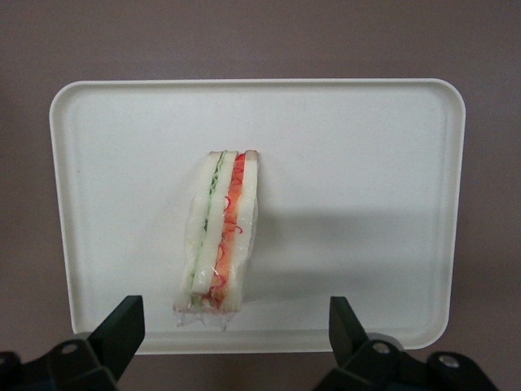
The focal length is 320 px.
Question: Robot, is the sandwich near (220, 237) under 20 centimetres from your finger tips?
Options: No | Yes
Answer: Yes

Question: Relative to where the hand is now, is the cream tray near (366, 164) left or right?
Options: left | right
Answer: right

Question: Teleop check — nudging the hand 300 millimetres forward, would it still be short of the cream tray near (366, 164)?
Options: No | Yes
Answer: No

